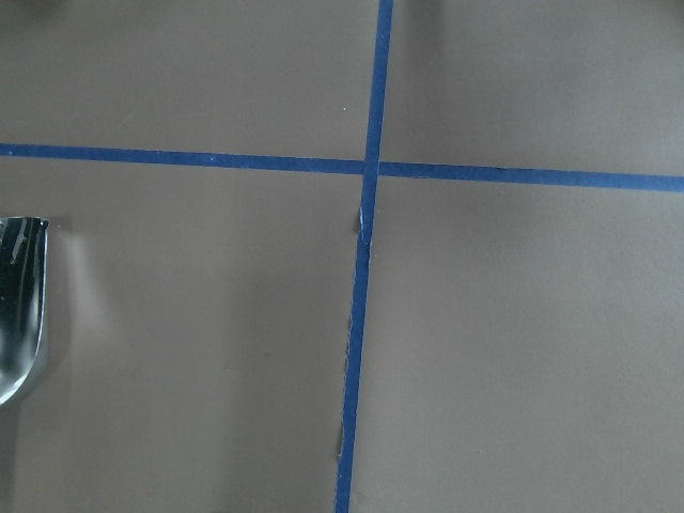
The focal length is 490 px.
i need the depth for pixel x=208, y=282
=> 36.3 centimeters
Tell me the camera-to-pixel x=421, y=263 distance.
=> 34.2 centimeters
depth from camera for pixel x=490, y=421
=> 33.0 centimeters
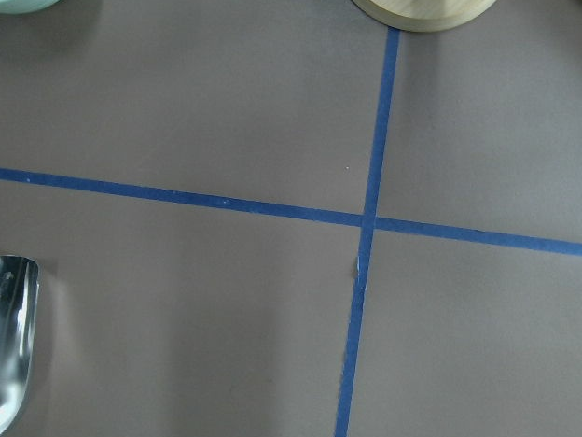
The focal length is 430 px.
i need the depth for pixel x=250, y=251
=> 35.5 centimeters
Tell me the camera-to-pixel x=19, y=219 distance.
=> 36.7 centimeters
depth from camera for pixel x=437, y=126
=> 34.9 centimeters
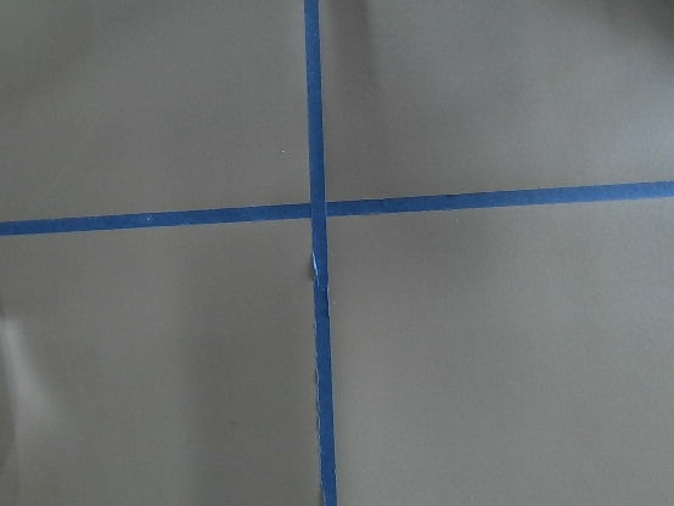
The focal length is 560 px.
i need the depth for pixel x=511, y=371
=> 35.7 centimeters
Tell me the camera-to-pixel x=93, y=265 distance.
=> 39.1 centimeters
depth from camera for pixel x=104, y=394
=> 38.4 centimeters
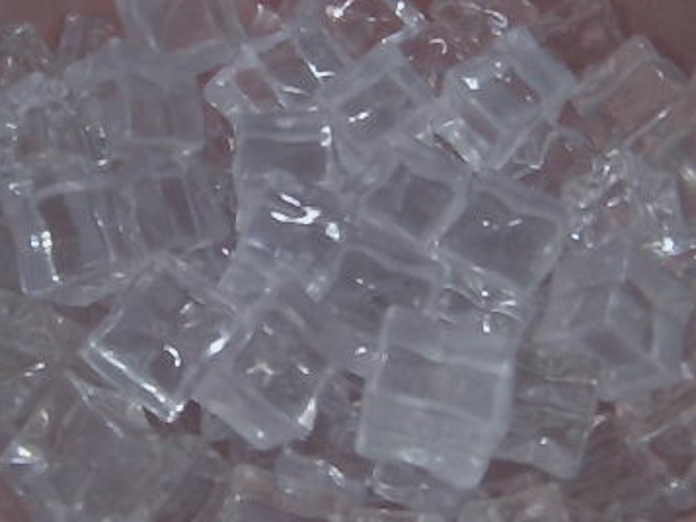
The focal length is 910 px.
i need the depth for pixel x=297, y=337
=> 17.8 centimeters
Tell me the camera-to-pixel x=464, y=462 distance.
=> 16.9 centimeters
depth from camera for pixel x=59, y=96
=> 18.8 centimeters
